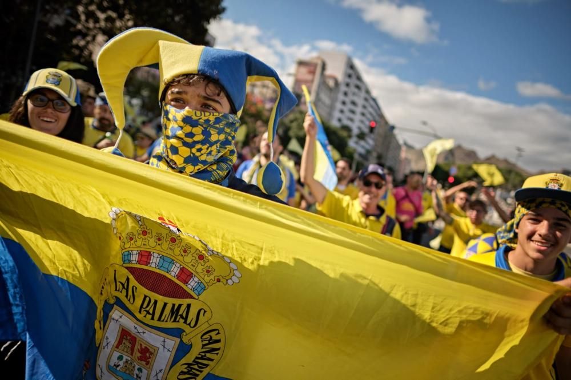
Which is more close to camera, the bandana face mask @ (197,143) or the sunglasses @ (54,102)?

the bandana face mask

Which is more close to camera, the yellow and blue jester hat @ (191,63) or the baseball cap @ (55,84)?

the yellow and blue jester hat

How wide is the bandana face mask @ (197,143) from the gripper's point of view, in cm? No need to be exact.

16 cm

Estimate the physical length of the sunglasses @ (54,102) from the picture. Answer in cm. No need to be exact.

15 cm

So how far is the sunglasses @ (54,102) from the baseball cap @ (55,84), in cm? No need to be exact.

6 cm

